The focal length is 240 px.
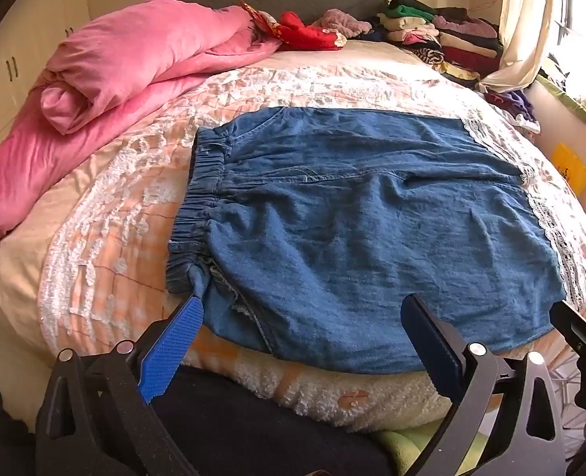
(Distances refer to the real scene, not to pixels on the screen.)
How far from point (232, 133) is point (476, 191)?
1.010 feet

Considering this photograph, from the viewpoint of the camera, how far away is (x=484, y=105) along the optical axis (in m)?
0.50

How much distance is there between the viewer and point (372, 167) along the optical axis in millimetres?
243

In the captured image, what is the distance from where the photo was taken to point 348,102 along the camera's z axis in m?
0.40

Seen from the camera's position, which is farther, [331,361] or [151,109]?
[151,109]

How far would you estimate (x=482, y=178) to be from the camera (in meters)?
0.24

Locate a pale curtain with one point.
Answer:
(526, 29)

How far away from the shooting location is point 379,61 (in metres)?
0.74

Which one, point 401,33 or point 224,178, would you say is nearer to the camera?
point 224,178

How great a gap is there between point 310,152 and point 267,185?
0.09 meters

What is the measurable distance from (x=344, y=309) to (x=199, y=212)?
0.483 ft

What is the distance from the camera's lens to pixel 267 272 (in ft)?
0.56

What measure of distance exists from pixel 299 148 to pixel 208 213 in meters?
0.14

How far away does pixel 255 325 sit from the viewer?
0.16 meters

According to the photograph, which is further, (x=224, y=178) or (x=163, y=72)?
(x=163, y=72)

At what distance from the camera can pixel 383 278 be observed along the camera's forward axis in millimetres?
184

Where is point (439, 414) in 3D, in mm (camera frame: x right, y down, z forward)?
(140, 174, 158)

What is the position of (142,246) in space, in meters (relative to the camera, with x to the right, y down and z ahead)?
(-0.153, 0.010, 0.214)

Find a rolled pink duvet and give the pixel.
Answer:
[114, 81]
